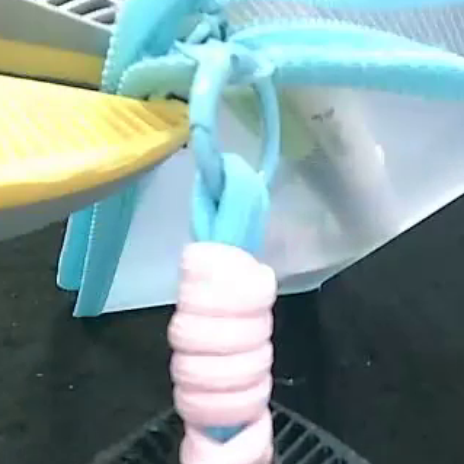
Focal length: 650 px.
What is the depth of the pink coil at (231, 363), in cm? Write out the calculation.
Actual size ≈ 1.6 cm
Opposite edges: (172, 362), (271, 365)
Apparent size = sqrt((271 - 172)^2 + (365 - 362)^2) = 99 px
Distance from the camera = focal length * actual size / apparent size = 650 * 1.6 / 99 = 10.5 cm
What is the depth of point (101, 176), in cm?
12.4
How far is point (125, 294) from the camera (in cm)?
26.8
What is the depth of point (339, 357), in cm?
29.7
